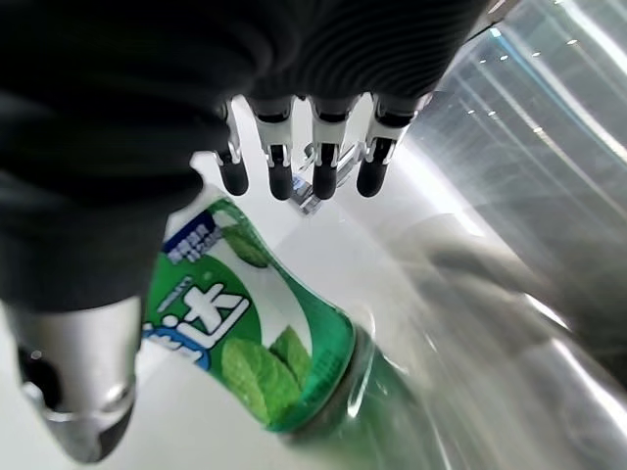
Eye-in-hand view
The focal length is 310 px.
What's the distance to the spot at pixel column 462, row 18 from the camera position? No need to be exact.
around 7 cm
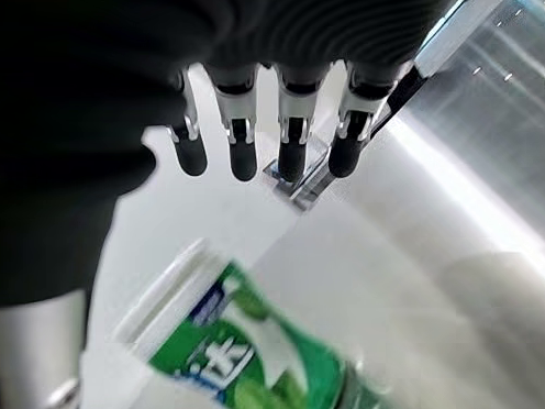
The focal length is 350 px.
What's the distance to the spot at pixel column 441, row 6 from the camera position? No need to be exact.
around 8 cm
